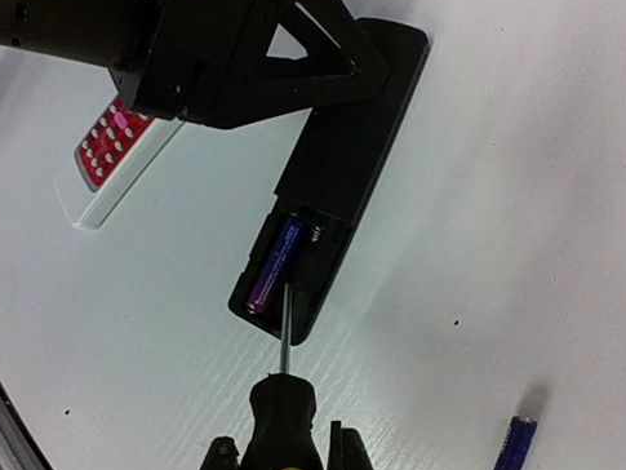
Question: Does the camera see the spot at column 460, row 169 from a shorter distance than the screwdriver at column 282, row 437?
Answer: No.

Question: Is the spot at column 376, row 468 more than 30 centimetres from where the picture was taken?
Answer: No.

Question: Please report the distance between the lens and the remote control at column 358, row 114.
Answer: 18.6 centimetres.

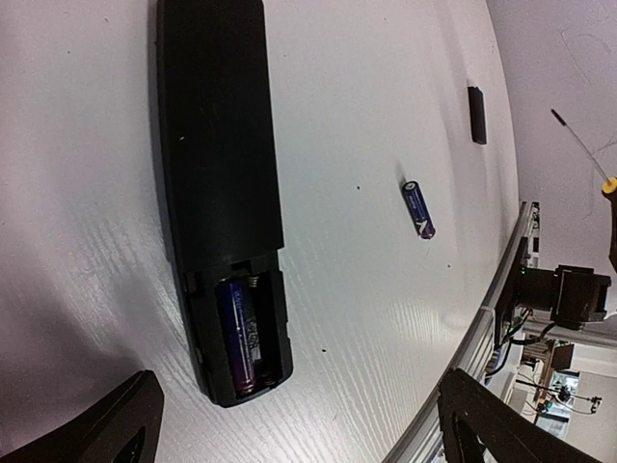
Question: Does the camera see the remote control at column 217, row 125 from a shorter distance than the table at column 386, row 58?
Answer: Yes.

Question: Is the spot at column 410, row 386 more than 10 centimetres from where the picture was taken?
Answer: Yes.

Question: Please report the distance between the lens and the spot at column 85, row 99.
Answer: 7.7 centimetres.

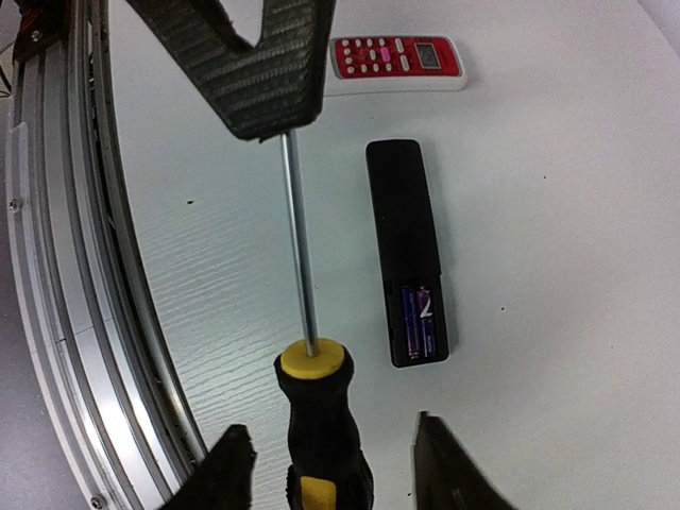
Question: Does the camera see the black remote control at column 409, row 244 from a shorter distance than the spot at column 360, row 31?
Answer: Yes.

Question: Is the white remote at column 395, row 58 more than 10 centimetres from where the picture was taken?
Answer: Yes.

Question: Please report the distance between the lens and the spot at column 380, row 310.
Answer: 23.5 centimetres.

